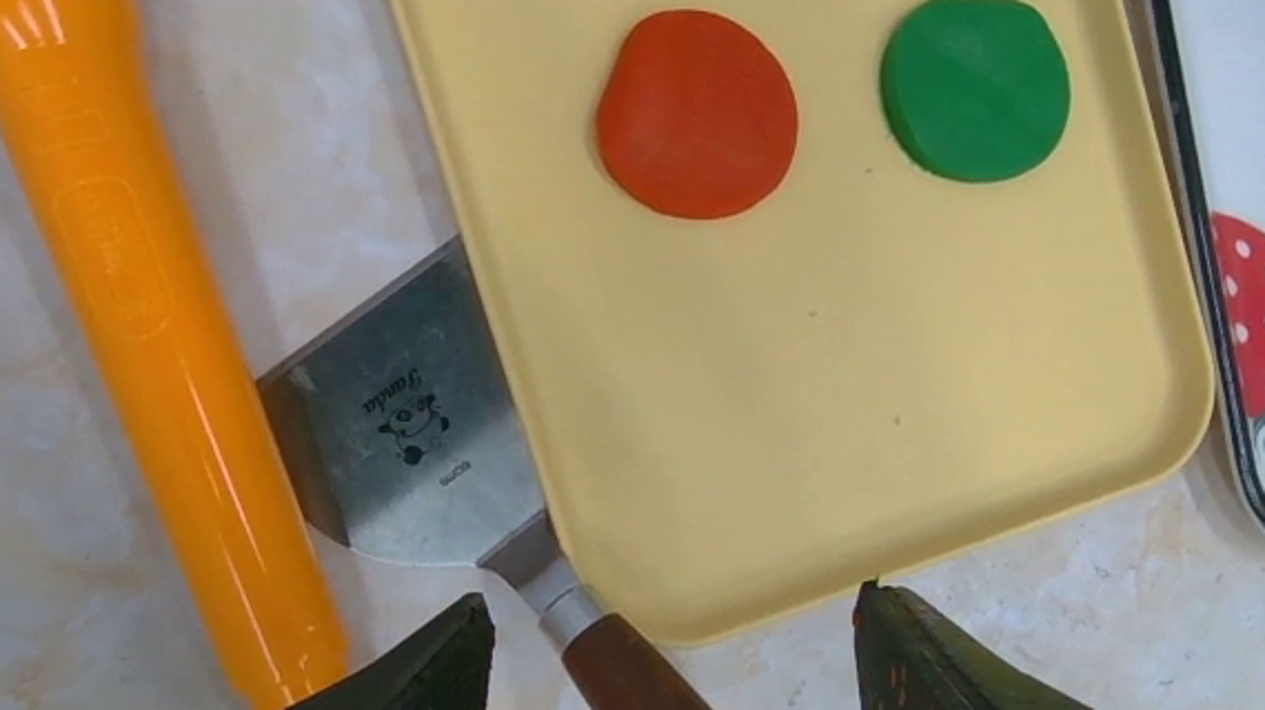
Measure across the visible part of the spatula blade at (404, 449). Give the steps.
Real size ~ 7.5 cm
Edges: (357, 308), (442, 562)
Size in the image = sqrt((442 - 357)**2 + (562 - 308)**2) = 268 px
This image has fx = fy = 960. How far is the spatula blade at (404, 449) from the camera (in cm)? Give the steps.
Distance from the camera = focal length * real size / size in the image = 960 * 7.5 / 268 = 26.9 cm
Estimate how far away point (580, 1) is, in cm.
27.8
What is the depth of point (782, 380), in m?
0.294
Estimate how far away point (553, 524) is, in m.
0.276
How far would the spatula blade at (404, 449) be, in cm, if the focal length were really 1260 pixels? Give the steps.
Distance from the camera = focal length * real size / size in the image = 1260 * 7.5 / 268 = 35.3 cm
